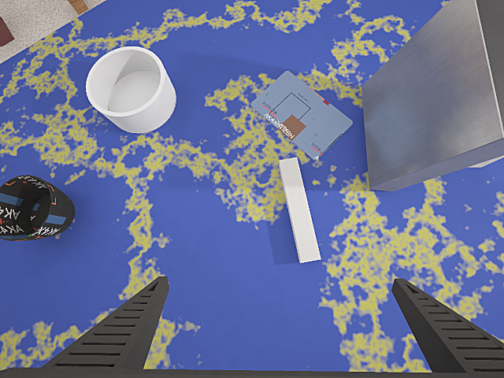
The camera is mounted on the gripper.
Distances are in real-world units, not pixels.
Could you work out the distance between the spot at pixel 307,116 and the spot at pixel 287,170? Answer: About 6.3 centimeters
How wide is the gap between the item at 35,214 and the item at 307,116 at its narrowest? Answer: About 18.7 centimeters
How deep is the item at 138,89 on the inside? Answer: About 2.8 centimeters
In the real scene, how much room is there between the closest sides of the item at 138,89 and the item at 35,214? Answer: About 7.3 centimeters
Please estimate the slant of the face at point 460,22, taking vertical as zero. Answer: About 17°
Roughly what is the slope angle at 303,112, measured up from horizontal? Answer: About 0°
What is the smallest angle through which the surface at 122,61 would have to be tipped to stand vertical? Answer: About 2°
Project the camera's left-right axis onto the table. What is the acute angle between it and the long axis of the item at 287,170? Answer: About 80°
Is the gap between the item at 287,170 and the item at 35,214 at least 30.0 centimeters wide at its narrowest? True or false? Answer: False
